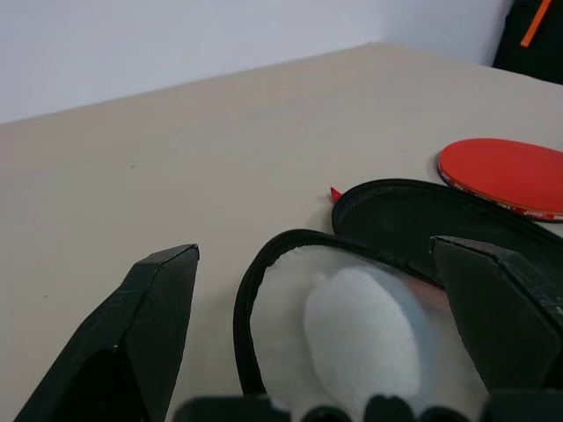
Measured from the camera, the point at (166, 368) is seven centimetres away.
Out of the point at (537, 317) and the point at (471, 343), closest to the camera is the point at (537, 317).
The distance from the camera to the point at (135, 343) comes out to six centimetres.
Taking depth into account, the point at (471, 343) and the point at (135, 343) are seven centimetres apart.
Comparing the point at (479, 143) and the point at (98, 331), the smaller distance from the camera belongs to the point at (98, 331).
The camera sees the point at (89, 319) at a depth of six centimetres.
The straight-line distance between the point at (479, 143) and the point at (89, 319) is forty-five centimetres.
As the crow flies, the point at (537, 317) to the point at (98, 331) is eight centimetres.
